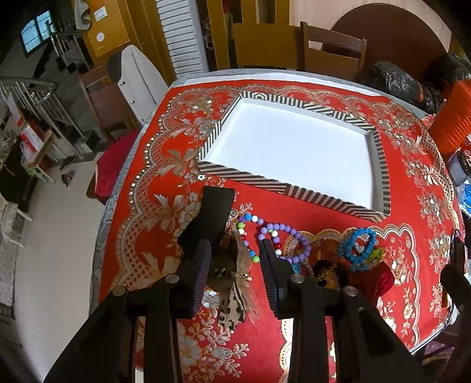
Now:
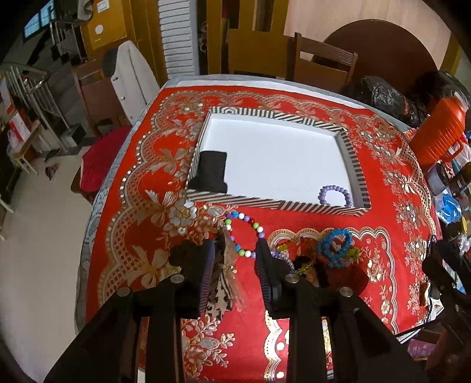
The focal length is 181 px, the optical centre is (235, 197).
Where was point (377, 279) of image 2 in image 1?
[401, 281]
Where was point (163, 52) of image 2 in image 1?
[169, 53]
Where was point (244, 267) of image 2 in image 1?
[258, 275]
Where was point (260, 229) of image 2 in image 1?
[275, 233]
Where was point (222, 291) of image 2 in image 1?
[234, 301]
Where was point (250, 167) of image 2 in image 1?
[264, 164]
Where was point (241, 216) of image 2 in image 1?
[255, 218]
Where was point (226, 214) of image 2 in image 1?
[239, 217]
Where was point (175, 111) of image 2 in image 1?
[183, 111]
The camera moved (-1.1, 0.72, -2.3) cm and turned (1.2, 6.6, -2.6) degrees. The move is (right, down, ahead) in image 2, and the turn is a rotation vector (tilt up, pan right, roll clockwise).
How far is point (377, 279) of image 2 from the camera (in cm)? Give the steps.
In image 1: (401, 281)
Lens distortion: too large to triangulate
Depth by eye ≈ 23.7 cm
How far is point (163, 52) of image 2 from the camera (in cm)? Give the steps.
In image 1: (169, 53)
Lens distortion: too large to triangulate
Depth by eye ≈ 78.3 cm
